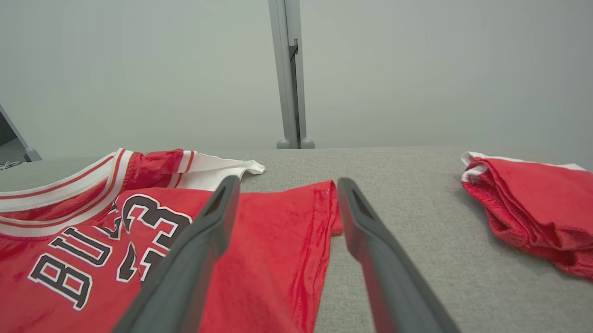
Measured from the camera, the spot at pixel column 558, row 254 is 7.6 inches away.
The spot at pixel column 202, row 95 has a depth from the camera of 26.6 inches.
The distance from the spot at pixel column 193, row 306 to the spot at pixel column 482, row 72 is 28.1 inches.
